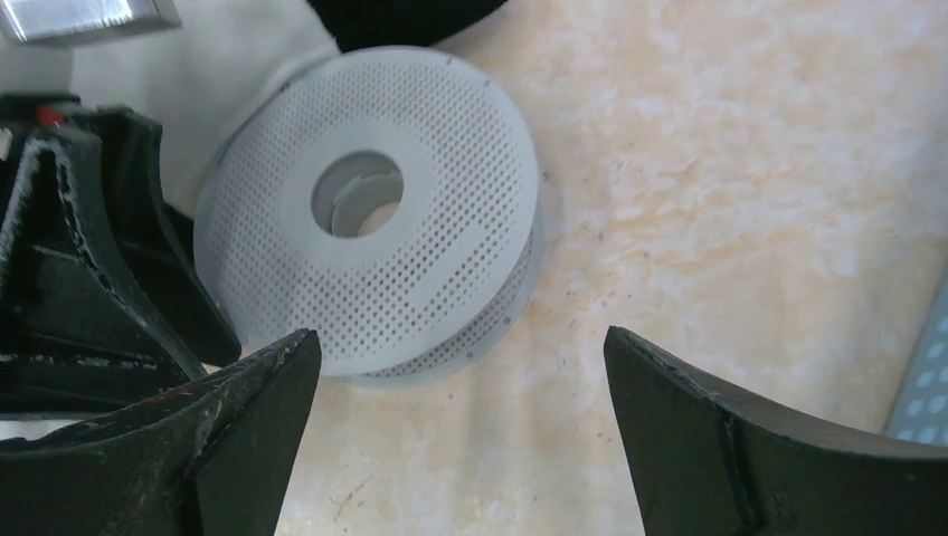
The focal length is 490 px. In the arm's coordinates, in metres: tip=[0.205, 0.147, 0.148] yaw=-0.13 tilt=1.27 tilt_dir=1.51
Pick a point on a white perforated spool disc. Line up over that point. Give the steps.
White perforated spool disc: at (392, 123)
Where the gripper would land: (517, 400)
Offset right in the picture ≈ -0.059 m
Offset up in the picture ≈ 0.147 m
Picture right, in the arm's axes = (cos(yaw), sin(yaw)) = (cos(-0.13), sin(-0.13)) = (0.992, -0.130)
Picture up, in the arm's axes = (-sin(yaw), cos(yaw)) = (0.130, 0.992)
Move = offset right * picture right + offset up * picture up = -0.059 * (0.992, -0.130) + 0.147 * (0.130, 0.992) = (-0.039, 0.153) m
Goal = tip + move = (0.205, 0.147) + (-0.039, 0.153) = (0.166, 0.300) m
Length of the move = sqrt((-0.039)^2 + 0.153^2) = 0.158 m
Already lined up (within 0.02 m)? 0.158 >= 0.02, so no
